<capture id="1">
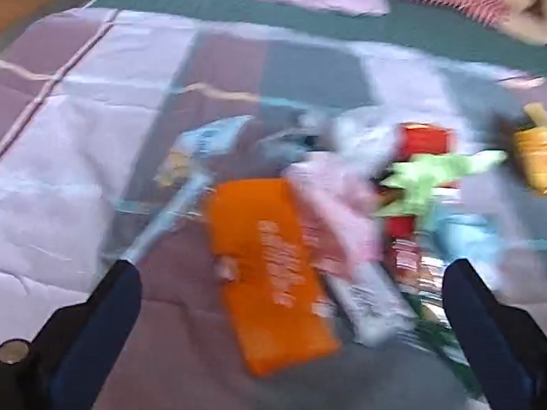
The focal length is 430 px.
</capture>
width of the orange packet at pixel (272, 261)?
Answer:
7.0 cm
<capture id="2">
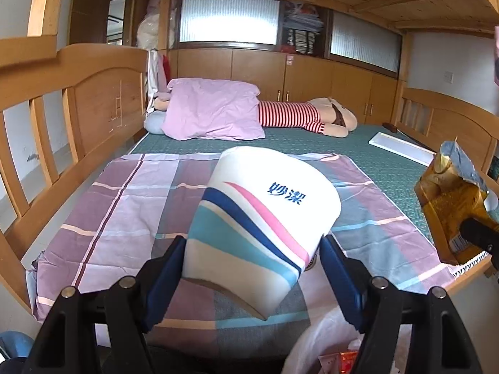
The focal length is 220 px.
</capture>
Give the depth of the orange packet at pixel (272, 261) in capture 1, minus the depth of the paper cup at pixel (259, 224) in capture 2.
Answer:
18.9 cm
